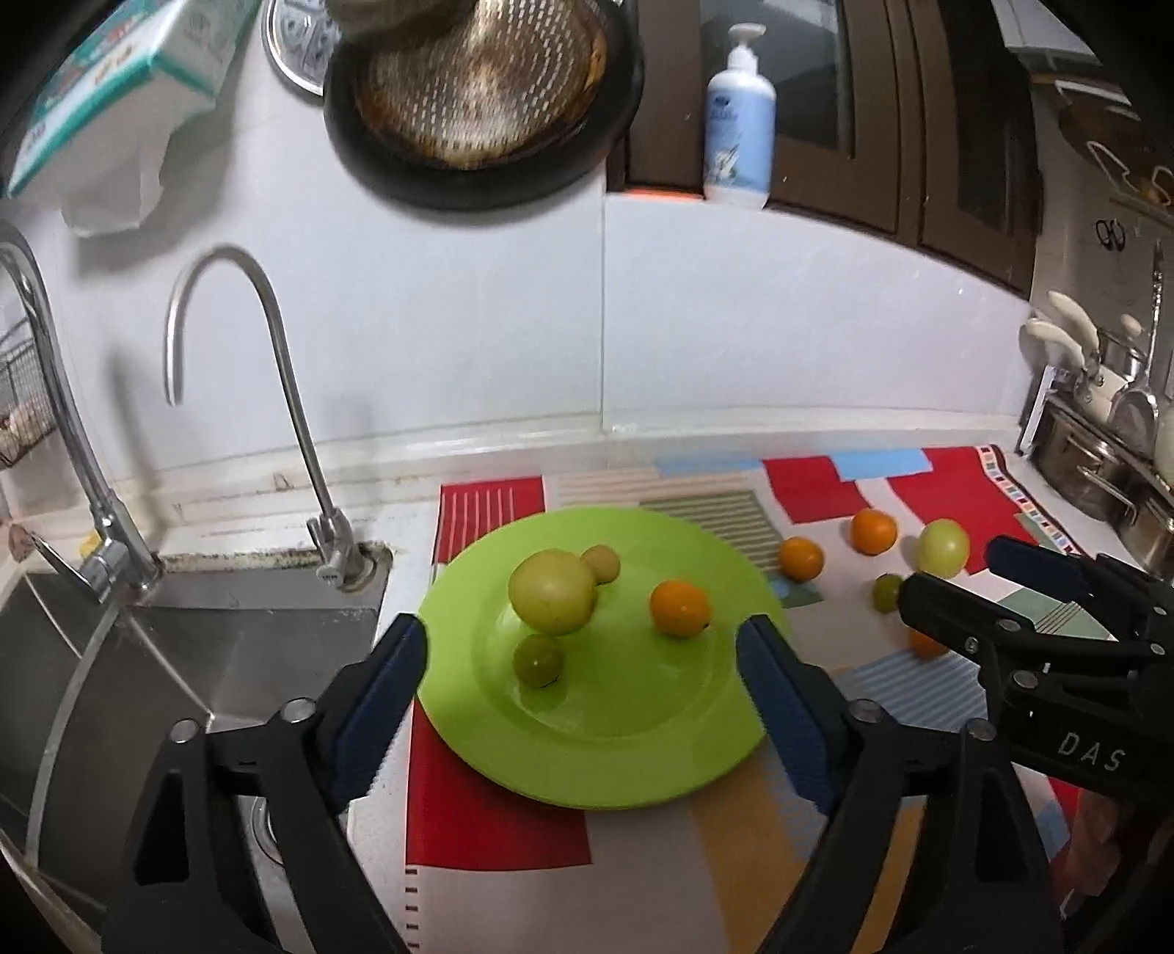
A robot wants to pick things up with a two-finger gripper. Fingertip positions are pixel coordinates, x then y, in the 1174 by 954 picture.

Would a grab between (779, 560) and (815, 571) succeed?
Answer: No

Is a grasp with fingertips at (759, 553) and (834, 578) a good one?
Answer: Yes

